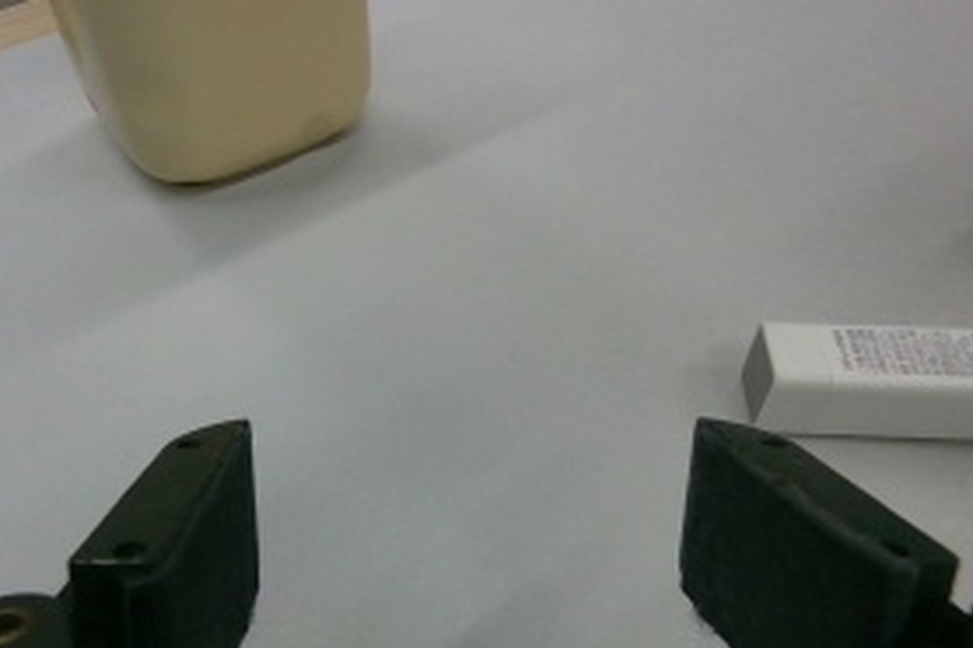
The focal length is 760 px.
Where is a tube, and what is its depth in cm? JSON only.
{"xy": [953, 383], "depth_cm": 15.9}
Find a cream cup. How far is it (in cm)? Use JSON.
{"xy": [218, 78], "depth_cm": 21.6}
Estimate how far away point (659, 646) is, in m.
0.148
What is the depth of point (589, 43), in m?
0.311
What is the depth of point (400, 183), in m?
0.250
